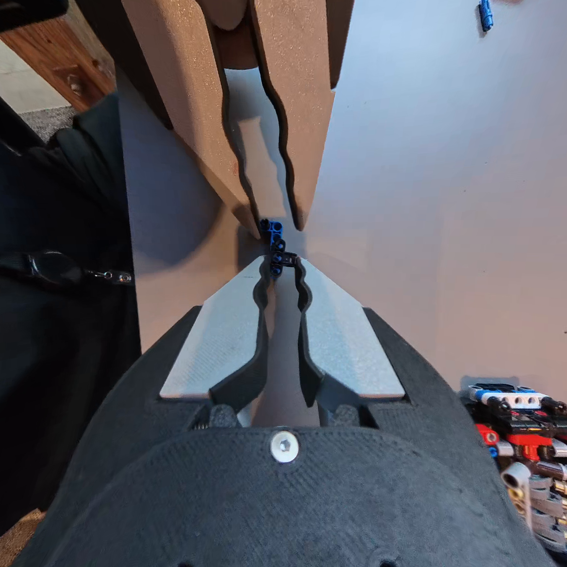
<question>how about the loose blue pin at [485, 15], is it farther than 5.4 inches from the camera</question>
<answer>yes</answer>
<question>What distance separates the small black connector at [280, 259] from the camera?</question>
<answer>It's roughly 5.8 inches from the lens.</answer>
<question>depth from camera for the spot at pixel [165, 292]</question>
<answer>That's 6.6 inches.</answer>
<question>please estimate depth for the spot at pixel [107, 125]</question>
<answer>Around 11.0 inches.</answer>
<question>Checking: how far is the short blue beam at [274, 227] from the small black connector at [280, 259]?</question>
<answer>Somewhere around 1.1 inches.</answer>
